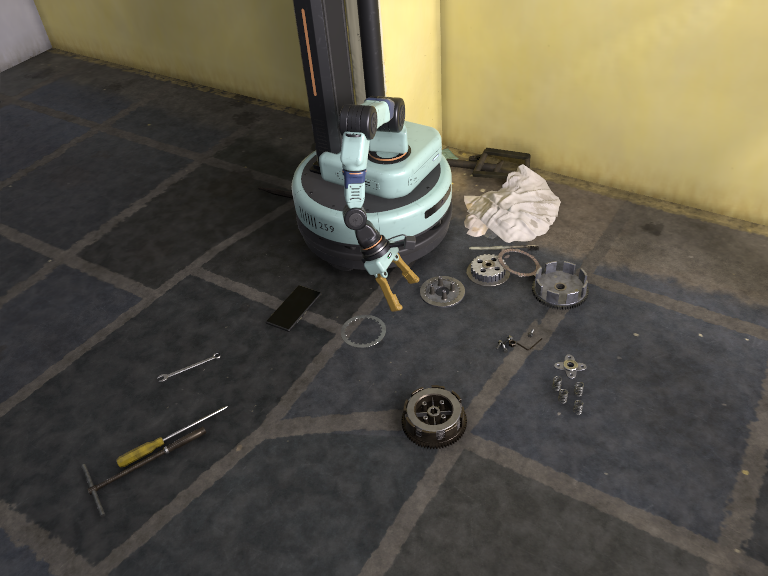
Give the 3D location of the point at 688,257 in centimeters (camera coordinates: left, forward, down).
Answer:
(-78.9, 180.4, -7.9)

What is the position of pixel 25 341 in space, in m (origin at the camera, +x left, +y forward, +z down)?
(0.897, 1.744, 0.134)

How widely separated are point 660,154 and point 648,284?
0.410 meters

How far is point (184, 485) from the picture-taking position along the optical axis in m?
1.402

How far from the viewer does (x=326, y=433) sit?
147.2cm

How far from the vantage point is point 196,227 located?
2053mm

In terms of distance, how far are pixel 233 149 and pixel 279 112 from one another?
10.86 inches

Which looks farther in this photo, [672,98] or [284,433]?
[672,98]

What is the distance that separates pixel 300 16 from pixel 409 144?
0.412 meters

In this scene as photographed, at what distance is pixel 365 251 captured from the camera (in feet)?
5.137

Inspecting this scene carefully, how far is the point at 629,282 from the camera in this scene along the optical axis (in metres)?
1.750

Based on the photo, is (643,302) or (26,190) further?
(26,190)

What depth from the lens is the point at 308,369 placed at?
1609 millimetres

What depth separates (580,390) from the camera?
1484mm

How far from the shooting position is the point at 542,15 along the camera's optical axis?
185.3cm

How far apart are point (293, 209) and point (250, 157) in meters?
0.358

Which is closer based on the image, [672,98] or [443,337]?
[443,337]

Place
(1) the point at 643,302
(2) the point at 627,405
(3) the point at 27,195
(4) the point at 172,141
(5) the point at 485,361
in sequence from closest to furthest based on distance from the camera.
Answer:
(2) the point at 627,405 → (5) the point at 485,361 → (1) the point at 643,302 → (3) the point at 27,195 → (4) the point at 172,141

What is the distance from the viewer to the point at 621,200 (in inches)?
78.98

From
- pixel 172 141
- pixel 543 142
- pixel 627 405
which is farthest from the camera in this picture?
pixel 172 141

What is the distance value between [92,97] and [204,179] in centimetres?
86.0

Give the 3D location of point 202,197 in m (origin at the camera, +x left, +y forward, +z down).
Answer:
(0.565, 2.168, -0.282)

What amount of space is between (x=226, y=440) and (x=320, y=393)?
225 mm
